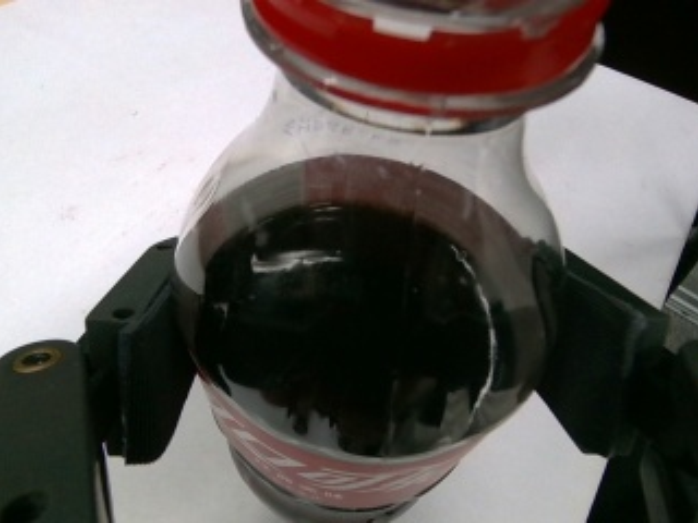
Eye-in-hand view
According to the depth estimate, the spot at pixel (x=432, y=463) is 8 cm from the camera.
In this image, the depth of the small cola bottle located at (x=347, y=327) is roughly 7 cm.
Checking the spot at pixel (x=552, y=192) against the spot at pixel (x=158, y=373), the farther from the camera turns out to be the spot at pixel (x=552, y=192).
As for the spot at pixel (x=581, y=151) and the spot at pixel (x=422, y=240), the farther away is the spot at pixel (x=581, y=151).
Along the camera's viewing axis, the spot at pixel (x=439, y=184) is 7 cm out.
